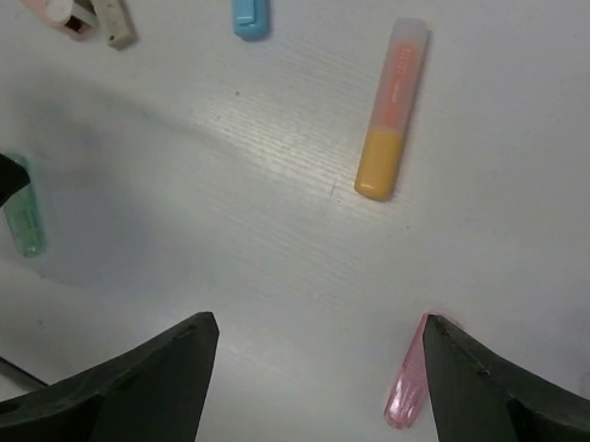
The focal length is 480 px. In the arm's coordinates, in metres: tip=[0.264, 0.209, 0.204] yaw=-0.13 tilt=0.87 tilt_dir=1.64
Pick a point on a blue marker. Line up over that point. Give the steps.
Blue marker: at (245, 21)
Going straight down, the gripper lands at: (391, 286)
Offset right in the image ≈ -0.097 m
Offset up in the image ≈ 0.182 m
Image right, in the arm's axes = (cos(yaw), sin(yaw)) = (cos(-0.13), sin(-0.13)) = (0.992, -0.130)
Image up, in the arm's axes = (-sin(yaw), cos(yaw)) = (0.130, 0.992)
Move = offset right × image right + offset up × image up = -0.097 × (0.992, -0.130) + 0.182 × (0.130, 0.992) = (-0.073, 0.193) m
New position = tip + move = (0.264, 0.209) + (-0.073, 0.193) = (0.191, 0.402) m
Distance to move = √((-0.073)² + 0.193²) = 0.206 m
Lined up to begin with (within 0.02 m)? 0.206 ≥ 0.02, so no
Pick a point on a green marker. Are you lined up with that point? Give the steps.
Green marker: at (22, 211)
Going straight down, the gripper lands at: (391, 286)
Offset right in the image ≈ -0.294 m
Offset up in the image ≈ 0.055 m
Image right, in the arm's axes = (cos(yaw), sin(yaw)) = (cos(-0.13), sin(-0.13)) = (0.992, -0.130)
Image up, in the arm's axes = (-sin(yaw), cos(yaw)) = (0.130, 0.992)
Move = offset right × image right + offset up × image up = -0.294 × (0.992, -0.130) + 0.055 × (0.130, 0.992) = (-0.284, 0.093) m
New position = tip + move = (0.264, 0.209) + (-0.284, 0.093) = (-0.020, 0.302) m
Distance to move = √((-0.284)² + 0.093²) = 0.299 m
Lined up (within 0.02 m)? 0.299 ≥ 0.02, so no
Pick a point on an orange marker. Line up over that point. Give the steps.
Orange marker: at (383, 148)
Going straight down, the gripper lands at: (391, 286)
Offset right in the image ≈ -0.003 m
Offset up in the image ≈ 0.091 m
Image right, in the arm's axes = (cos(yaw), sin(yaw)) = (cos(-0.13), sin(-0.13)) = (0.992, -0.130)
Image up, in the arm's axes = (-sin(yaw), cos(yaw)) = (0.130, 0.992)
Move = offset right × image right + offset up × image up = -0.003 × (0.992, -0.130) + 0.091 × (0.130, 0.992) = (0.009, 0.091) m
New position = tip + move = (0.264, 0.209) + (0.009, 0.091) = (0.273, 0.300) m
Distance to move = √(0.009² + 0.091²) = 0.091 m
Lined up to begin with (within 0.02 m)? 0.091 ≥ 0.02, so no
